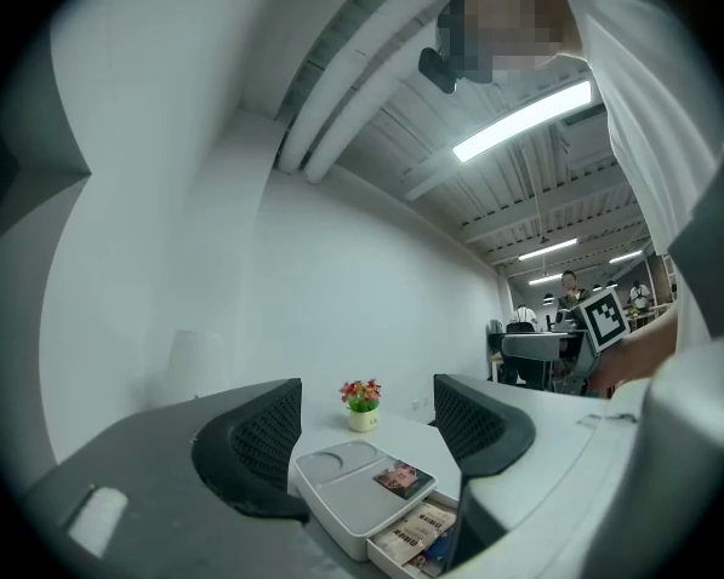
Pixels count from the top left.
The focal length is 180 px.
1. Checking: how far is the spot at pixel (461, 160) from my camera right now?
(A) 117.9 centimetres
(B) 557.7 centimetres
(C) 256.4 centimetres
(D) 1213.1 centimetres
(A)
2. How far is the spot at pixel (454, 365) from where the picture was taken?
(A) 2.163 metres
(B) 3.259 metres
(A)
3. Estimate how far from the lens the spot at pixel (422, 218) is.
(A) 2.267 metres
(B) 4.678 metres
(A)
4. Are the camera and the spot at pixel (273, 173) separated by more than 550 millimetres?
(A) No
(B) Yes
(B)
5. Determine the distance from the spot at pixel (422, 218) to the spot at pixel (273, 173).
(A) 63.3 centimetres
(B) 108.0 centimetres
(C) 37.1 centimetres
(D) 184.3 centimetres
(D)
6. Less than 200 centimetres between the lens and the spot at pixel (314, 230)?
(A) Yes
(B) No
(A)
